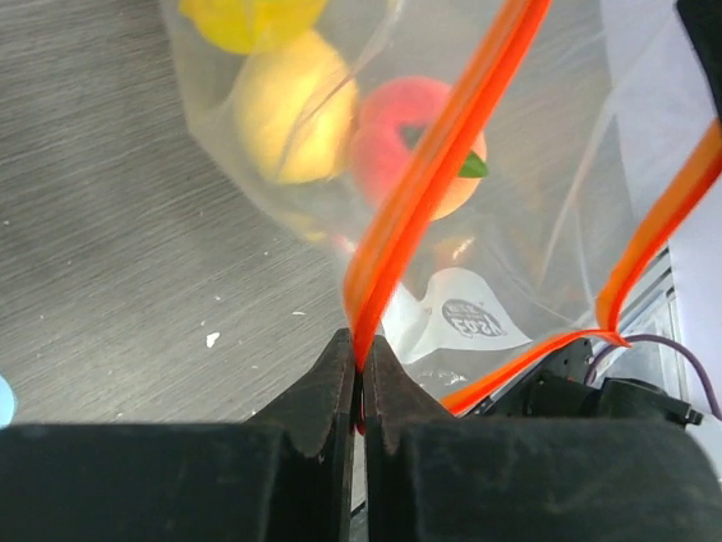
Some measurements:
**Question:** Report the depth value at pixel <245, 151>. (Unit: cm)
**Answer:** Looking through the camera, pixel <245, 151> is about 33 cm away.

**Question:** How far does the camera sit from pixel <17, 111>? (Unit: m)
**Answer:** From where the picture was taken, pixel <17, 111> is about 0.26 m away.

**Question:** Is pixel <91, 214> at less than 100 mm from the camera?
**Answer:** No

